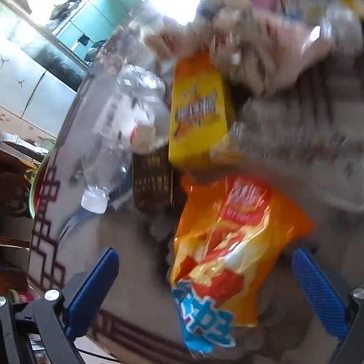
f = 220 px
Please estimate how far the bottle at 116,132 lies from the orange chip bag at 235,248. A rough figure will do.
Approximately 17 centimetres
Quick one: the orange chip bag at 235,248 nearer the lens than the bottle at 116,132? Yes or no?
Yes
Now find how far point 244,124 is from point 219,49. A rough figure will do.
Approximately 8 centimetres
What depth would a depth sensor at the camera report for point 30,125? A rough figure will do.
Approximately 140 centimetres
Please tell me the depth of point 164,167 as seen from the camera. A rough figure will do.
Approximately 20 centimetres
